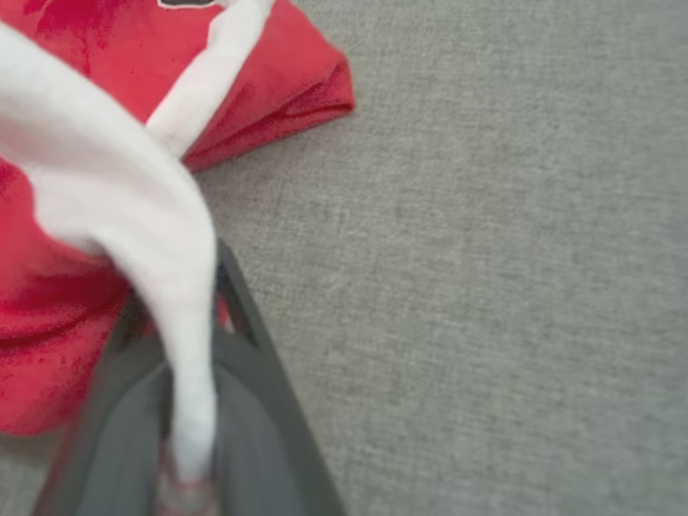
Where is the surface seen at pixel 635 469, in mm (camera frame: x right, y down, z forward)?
(46, 34, 117)

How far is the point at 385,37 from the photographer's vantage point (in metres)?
0.190

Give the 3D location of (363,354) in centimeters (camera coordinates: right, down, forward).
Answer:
(0.3, 1.9, 12.6)

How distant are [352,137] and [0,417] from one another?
107mm

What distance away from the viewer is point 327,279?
0.444ft

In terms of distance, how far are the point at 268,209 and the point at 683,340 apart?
8.3cm

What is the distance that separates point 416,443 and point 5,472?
0.077 m

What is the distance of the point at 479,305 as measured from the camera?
0.438ft

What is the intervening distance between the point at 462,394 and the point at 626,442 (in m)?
0.026

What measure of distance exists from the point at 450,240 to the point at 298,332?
4.0cm

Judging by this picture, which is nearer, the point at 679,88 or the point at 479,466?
the point at 479,466

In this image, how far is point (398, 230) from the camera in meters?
0.144

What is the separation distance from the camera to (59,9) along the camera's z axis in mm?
147

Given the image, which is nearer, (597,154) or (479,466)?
(479,466)

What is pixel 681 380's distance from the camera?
12.7 cm

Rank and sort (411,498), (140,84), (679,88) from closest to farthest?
1. (411,498)
2. (140,84)
3. (679,88)

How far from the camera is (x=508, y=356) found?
5.02 inches

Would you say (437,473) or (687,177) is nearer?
(437,473)

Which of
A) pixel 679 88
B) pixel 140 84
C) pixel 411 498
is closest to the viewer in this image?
pixel 411 498

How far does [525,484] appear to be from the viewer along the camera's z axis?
11.4 centimetres

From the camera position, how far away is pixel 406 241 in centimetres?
14.2

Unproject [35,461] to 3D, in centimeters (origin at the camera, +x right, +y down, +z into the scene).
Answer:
(-5.8, 4.0, 10.9)
